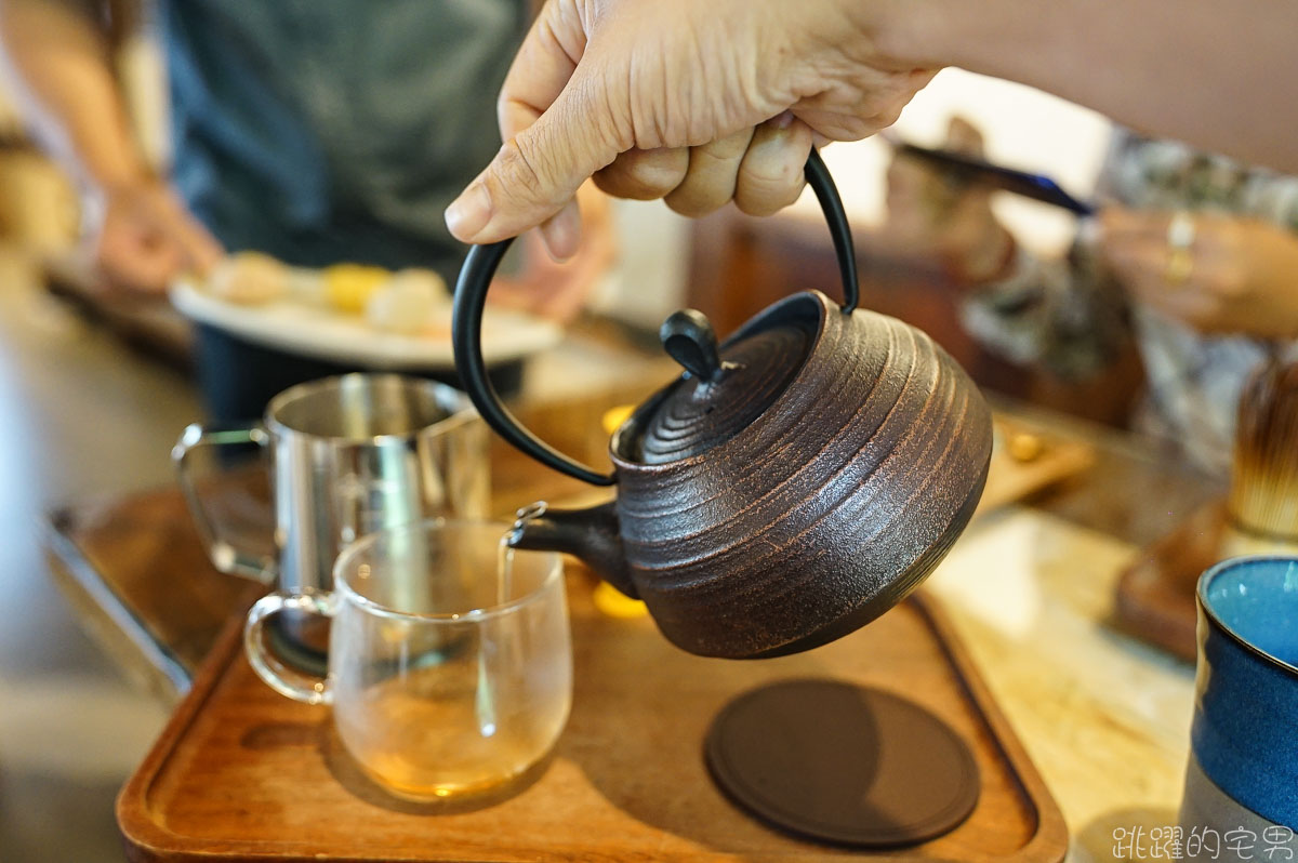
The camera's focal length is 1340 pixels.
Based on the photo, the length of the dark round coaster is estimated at 99 mm.
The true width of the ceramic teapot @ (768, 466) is 147 mm.
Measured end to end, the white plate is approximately 272 mm.
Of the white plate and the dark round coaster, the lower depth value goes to the dark round coaster.
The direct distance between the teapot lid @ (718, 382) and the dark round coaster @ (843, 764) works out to 155 mm.
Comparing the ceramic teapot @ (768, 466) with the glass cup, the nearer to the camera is the ceramic teapot.
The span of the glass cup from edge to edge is 113 mm.
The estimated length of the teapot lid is 71 mm.
